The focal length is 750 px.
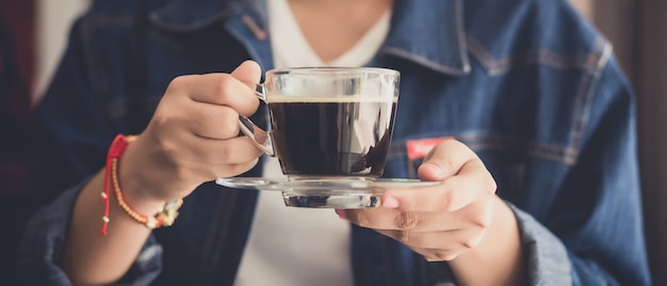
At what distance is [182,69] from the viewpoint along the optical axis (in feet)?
3.65

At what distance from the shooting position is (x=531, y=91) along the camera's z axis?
1.07 m

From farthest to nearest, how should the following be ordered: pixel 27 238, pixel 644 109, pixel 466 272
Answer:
1. pixel 644 109
2. pixel 27 238
3. pixel 466 272

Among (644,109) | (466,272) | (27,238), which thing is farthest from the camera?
(644,109)

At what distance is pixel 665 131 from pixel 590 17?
27 centimetres

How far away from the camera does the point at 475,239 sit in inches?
26.5

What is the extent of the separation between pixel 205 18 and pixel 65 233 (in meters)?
0.37

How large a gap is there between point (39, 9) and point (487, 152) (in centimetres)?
195

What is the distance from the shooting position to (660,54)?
119 cm

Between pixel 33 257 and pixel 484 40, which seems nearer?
pixel 33 257

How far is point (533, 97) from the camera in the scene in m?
1.07

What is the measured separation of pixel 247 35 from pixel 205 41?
3.0 inches

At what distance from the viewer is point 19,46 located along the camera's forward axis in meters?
2.46

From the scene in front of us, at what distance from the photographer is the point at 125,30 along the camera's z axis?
1.14 meters

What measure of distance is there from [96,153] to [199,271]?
0.76 ft

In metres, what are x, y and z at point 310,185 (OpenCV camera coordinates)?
(-0.02, 0.04, 0.63)

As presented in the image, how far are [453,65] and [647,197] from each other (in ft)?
1.43

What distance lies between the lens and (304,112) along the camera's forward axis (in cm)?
66

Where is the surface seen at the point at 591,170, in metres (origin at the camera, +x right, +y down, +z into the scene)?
(0.35, 0.04, 1.02)

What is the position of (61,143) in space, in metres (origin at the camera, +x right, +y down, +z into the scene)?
(-0.40, 0.00, 1.10)

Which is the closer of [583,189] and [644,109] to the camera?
[583,189]

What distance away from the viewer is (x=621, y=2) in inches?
50.3
